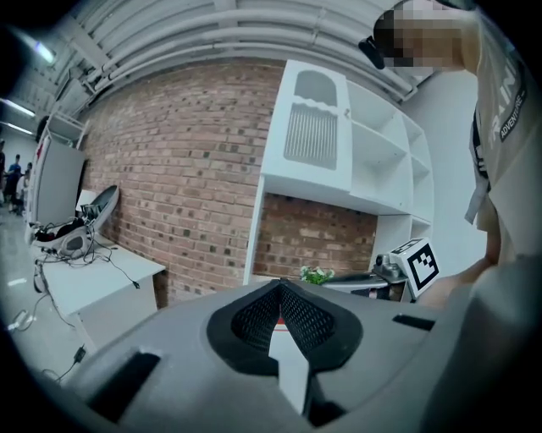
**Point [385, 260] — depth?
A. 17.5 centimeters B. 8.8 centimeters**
A.

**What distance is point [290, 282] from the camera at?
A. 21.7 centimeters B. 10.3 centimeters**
B.

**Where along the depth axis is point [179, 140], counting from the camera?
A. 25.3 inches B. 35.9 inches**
A.

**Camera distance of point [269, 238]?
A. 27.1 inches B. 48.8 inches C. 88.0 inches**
A.

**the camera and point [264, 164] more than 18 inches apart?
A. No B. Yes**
A.

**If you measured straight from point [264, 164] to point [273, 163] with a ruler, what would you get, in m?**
0.026 meters

